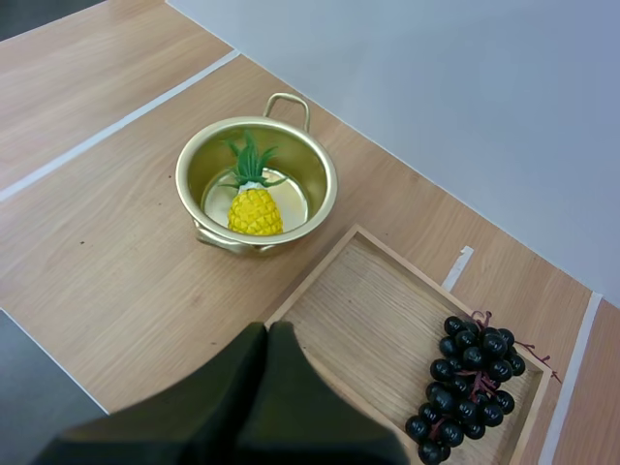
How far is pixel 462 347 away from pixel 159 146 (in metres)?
0.419

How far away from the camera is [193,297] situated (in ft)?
1.271

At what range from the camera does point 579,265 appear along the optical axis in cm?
46.5

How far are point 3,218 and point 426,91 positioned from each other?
1.581 ft

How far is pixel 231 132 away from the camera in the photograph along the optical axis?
42.0cm

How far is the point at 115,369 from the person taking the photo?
0.342 m

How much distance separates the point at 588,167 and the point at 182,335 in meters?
0.439

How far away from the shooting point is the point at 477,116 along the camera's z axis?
41.5 cm

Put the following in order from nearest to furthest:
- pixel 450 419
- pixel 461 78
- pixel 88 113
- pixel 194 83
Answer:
pixel 450 419 → pixel 461 78 → pixel 88 113 → pixel 194 83

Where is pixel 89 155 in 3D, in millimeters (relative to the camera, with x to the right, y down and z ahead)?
(-268, -96, 449)

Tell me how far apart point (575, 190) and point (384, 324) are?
9.92 inches

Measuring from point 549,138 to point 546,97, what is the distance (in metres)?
0.044

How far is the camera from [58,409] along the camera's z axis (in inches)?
13.67

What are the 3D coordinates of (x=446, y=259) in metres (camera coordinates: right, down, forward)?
(0.163, 0.029, 0.463)

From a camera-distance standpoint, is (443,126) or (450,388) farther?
(443,126)

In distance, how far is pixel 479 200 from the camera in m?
0.493

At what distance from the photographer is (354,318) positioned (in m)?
0.397

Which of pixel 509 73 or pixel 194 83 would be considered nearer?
pixel 509 73

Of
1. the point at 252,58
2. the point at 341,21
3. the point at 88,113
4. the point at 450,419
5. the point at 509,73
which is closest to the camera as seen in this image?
the point at 450,419

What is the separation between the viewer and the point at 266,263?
0.420 m

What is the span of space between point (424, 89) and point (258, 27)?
260 millimetres

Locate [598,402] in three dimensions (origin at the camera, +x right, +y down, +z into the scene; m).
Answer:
(0.310, 0.182, 0.406)

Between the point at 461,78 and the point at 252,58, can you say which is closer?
the point at 461,78
